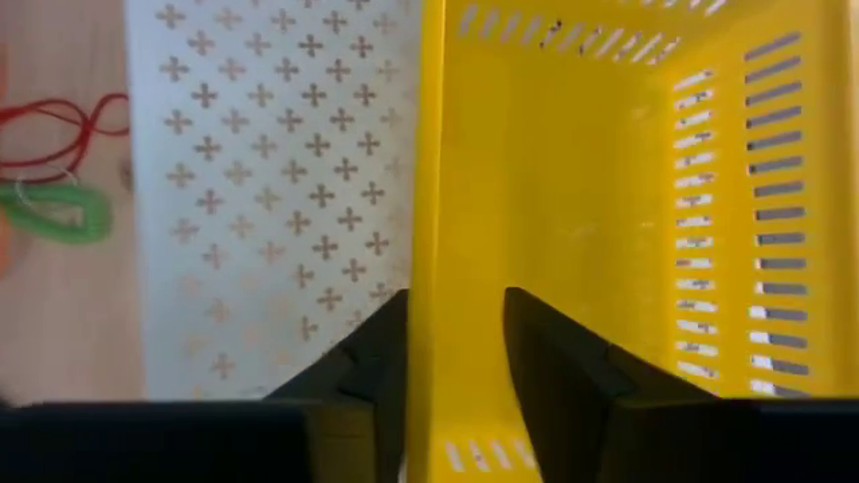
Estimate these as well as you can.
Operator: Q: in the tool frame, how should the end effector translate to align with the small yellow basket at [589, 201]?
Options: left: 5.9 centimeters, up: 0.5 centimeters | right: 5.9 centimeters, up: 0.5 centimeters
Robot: right: 5.9 centimeters, up: 0.5 centimeters
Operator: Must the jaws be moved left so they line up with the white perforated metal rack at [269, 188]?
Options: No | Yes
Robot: Yes
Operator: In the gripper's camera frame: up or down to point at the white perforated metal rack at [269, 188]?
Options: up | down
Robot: up
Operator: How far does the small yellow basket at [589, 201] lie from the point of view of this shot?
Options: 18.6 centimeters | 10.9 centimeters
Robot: 18.6 centimeters
